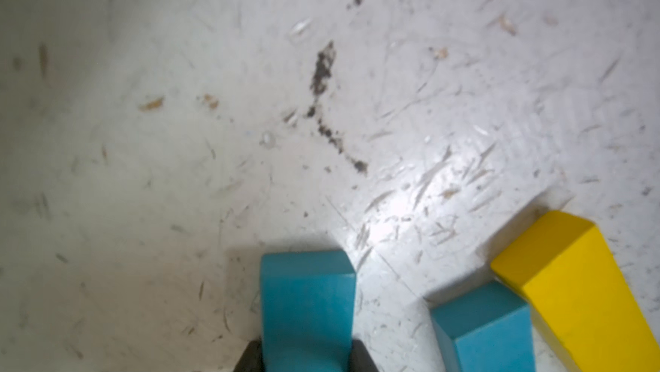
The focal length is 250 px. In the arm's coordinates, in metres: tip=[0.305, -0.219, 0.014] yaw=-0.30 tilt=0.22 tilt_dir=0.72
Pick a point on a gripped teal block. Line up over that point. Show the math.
Gripped teal block: pixel (307, 318)
Where the gripper would land: (306, 352)
Gap right in the picture ≈ -0.001 m
Gap up in the picture ≈ 0.024 m
Picture right, in the arm's axes = (cos(yaw), sin(yaw)) = (cos(-0.30), sin(-0.30)) = (0.955, -0.296)
Picture up, in the arm's axes = (-sin(yaw), cos(yaw)) = (0.296, 0.955)
Move = gap right * picture right + gap up * picture up = -0.001 * (0.955, -0.296) + 0.024 * (0.296, 0.955) = (0.006, 0.023) m
New position = tip + move = (0.305, -0.219) + (0.006, 0.023) = (0.311, -0.196) m
Distance to move = sqrt(0.006^2 + 0.023^2) = 0.024 m
Lined up before the move (within 0.02 m)? 0.024 >= 0.02, so no
